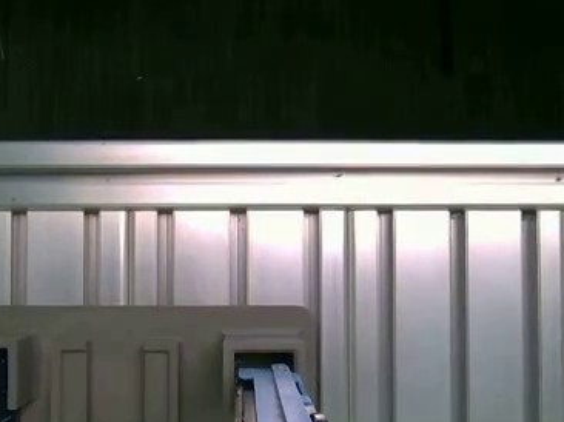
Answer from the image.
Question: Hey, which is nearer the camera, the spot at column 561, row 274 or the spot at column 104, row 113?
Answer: The spot at column 561, row 274

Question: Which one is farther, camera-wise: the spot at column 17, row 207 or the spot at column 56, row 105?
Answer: The spot at column 56, row 105

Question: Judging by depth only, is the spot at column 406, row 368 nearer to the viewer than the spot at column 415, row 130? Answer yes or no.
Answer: Yes

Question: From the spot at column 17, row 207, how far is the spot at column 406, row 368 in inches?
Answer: Roughly 9.0 inches

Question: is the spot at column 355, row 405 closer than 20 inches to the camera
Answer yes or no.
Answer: Yes

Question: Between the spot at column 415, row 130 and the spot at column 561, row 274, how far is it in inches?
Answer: Roughly 33.0 inches

